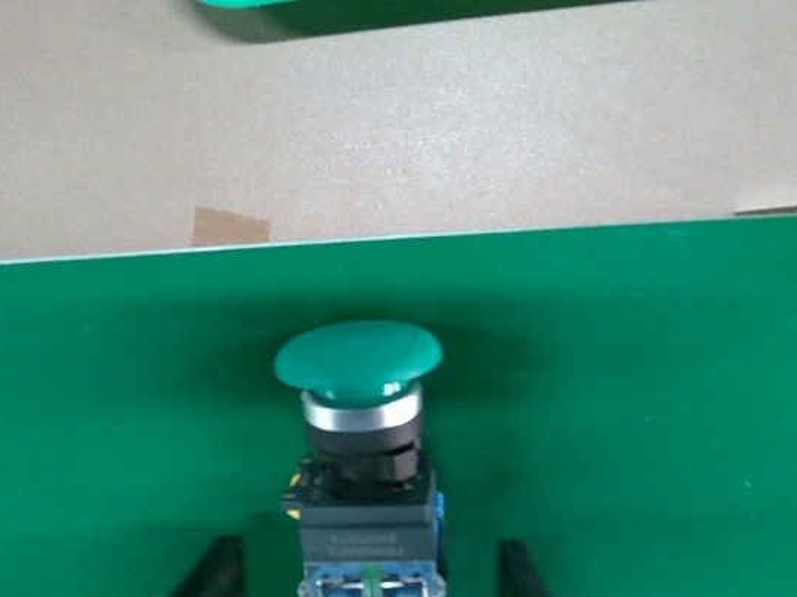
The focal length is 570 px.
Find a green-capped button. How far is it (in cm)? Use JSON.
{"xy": [360, 362], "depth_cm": 13.1}
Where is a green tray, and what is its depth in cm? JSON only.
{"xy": [652, 398], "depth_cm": 15.4}
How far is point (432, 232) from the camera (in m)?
0.215
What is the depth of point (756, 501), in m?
0.159
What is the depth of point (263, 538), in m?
0.167
